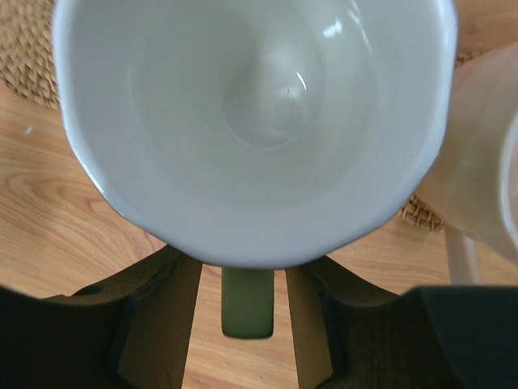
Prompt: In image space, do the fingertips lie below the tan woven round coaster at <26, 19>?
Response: Yes

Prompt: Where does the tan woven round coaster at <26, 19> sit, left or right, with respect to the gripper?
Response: Left

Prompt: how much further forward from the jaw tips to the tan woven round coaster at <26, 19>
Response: Around 4.1 inches

